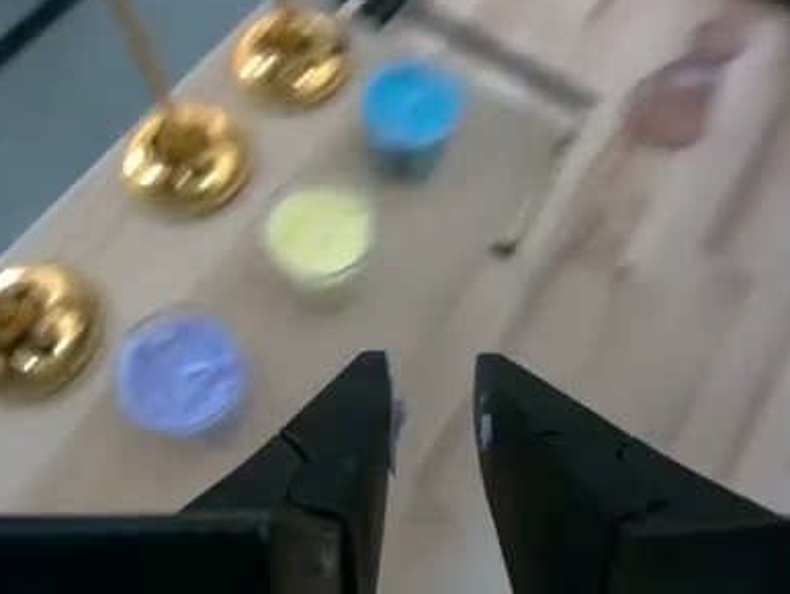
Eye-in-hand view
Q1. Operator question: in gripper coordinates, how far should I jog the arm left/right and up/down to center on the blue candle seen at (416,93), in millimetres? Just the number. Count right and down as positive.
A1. (10, -23)

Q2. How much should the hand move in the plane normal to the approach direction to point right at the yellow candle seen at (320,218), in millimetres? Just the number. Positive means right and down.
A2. (-35, 28)

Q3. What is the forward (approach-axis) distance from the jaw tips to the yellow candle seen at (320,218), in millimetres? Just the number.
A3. 194

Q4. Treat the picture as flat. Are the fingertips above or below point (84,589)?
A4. Above.

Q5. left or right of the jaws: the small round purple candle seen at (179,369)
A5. left

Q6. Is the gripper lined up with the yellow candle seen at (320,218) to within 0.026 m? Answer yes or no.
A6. No.

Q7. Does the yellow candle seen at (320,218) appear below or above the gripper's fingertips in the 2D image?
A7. Above.

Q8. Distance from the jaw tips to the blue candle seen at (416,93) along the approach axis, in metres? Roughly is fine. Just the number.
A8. 0.24

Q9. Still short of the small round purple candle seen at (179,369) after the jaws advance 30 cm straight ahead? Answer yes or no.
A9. No.

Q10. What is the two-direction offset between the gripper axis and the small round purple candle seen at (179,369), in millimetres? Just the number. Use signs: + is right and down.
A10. (-90, 77)

